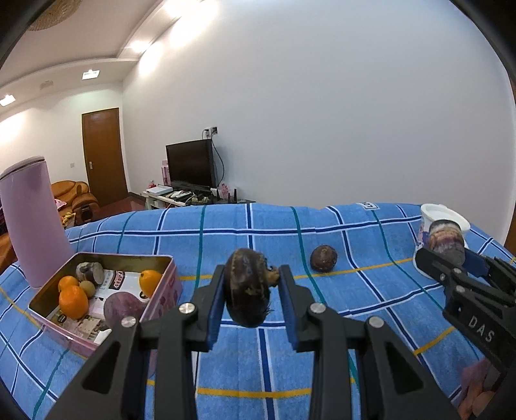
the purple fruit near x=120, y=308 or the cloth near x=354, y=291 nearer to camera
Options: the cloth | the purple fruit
the purple fruit
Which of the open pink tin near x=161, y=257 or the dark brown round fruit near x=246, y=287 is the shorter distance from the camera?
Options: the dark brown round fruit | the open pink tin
the dark brown round fruit
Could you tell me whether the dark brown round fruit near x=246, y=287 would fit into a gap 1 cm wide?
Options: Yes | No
No
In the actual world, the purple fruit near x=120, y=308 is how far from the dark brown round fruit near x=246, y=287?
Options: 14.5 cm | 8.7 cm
14.5 cm
